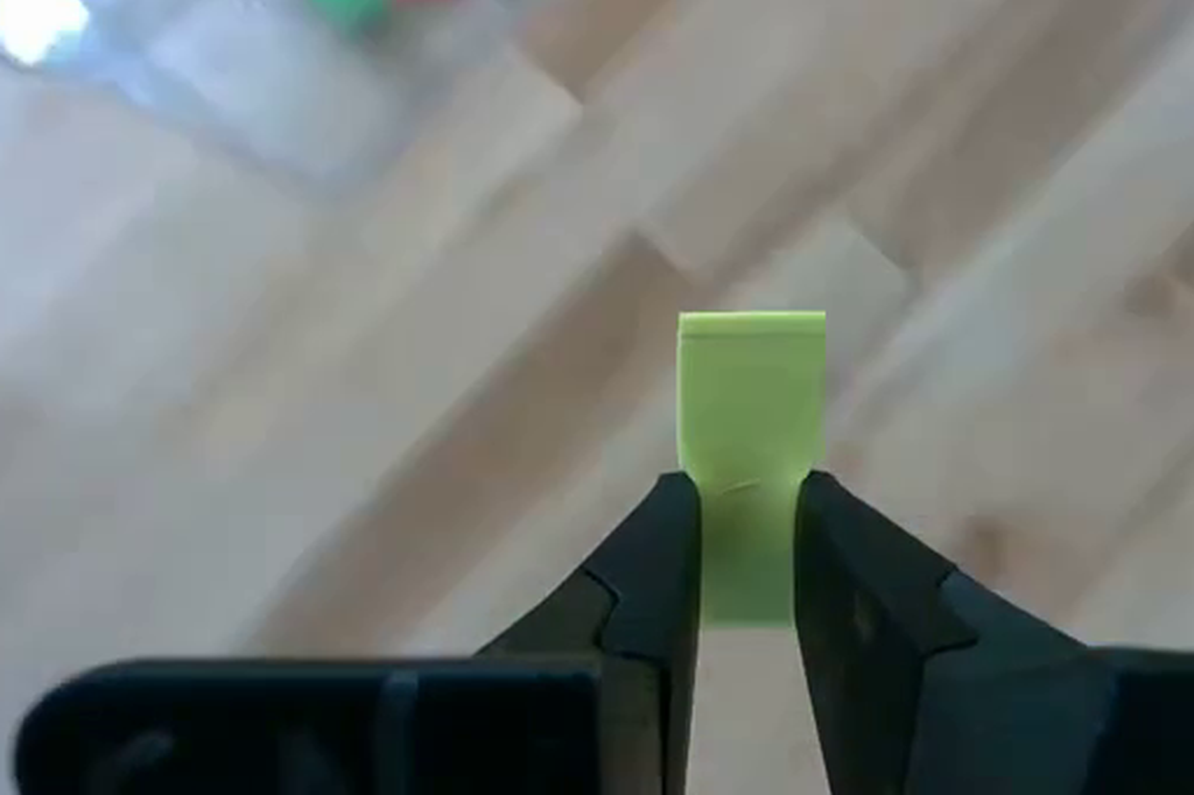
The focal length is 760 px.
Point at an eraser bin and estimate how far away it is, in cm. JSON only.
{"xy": [213, 73], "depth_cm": 27.1}
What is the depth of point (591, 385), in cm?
24.7
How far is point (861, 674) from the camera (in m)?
0.073
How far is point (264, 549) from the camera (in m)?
0.247
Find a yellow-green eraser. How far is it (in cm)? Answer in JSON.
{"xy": [752, 399], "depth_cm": 10.0}
